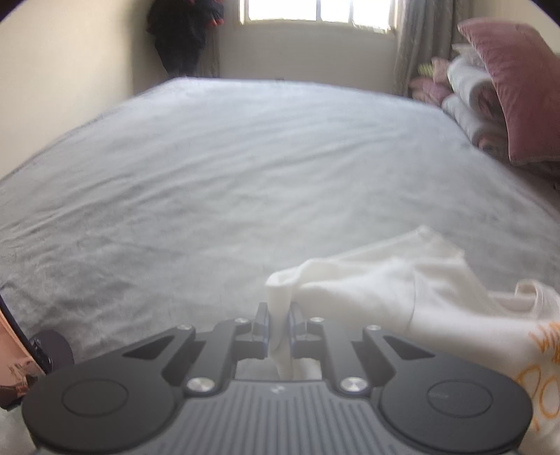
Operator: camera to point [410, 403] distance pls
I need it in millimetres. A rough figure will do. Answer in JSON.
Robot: {"result_mm": 49}
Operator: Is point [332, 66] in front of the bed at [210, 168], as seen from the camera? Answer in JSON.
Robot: {"result": false}
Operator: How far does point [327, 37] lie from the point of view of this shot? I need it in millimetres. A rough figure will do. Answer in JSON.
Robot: {"result_mm": 1693}
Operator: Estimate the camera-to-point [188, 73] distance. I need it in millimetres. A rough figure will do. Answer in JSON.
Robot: {"result_mm": 1763}
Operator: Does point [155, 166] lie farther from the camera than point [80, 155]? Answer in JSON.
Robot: {"result": false}
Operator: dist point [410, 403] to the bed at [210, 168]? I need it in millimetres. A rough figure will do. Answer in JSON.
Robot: {"result_mm": 417}
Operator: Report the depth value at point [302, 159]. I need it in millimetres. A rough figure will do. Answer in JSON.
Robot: {"result_mm": 441}
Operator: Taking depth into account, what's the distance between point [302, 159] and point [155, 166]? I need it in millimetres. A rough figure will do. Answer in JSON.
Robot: {"result_mm": 265}
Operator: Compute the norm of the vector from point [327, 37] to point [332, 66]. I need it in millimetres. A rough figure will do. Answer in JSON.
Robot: {"result_mm": 280}
